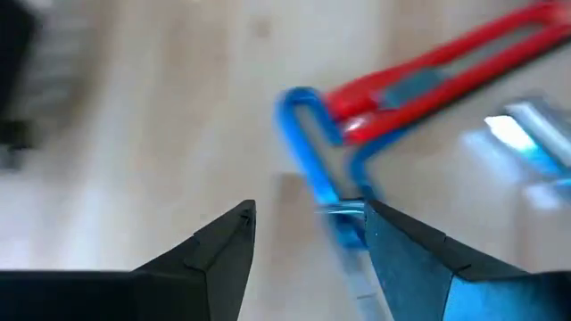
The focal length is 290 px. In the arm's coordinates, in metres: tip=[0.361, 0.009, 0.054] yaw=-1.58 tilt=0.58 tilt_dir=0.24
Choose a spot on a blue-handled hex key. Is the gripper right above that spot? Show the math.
Blue-handled hex key: pixel (314, 169)
Spot straight below the gripper: (322, 218)
Gap right in the picture ≈ -0.004 m
Gap up in the picture ≈ 0.028 m
Picture right, in the arm's axes = (cos(yaw), sin(yaw)) = (cos(-1.58), sin(-1.58)) = (-0.009, -1.000)
Picture up, in the arm's axes = (-sin(yaw), cos(yaw)) = (1.000, -0.009)
Move = gap right × picture right + gap up × picture up = -0.004 × (-0.009, -1.000) + 0.028 × (1.000, -0.009) = (0.028, 0.004) m
New position = tip + move = (0.361, 0.009) + (0.028, 0.004) = (0.389, 0.013) m
Length of the move = √(0.028² + 0.004²) = 0.028 m
Lined up (within 0.02 m)? 0.028 ≥ 0.02, so no
